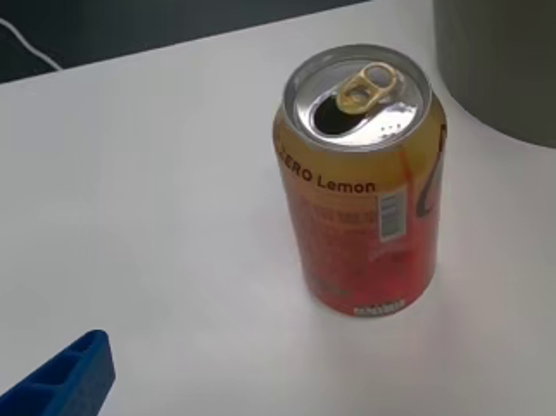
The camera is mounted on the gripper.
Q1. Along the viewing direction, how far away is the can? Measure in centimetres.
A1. Around 23.1 cm.

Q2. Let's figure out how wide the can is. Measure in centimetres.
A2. Around 5.9 cm.

